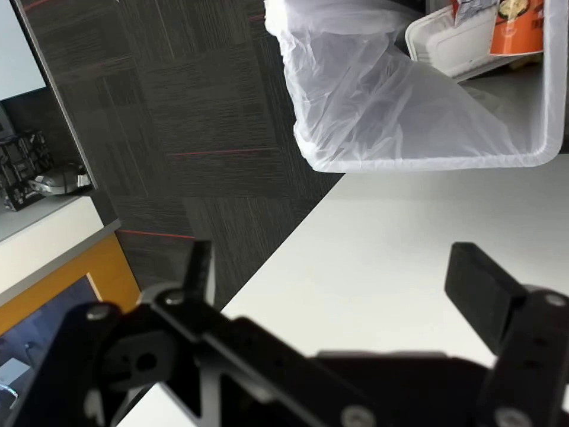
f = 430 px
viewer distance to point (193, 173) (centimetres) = 208.8
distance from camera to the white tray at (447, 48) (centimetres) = 91.2
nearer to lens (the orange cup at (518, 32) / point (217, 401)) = point (217, 401)
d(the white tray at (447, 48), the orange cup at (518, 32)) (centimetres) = 13.9
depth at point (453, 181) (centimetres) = 115.6
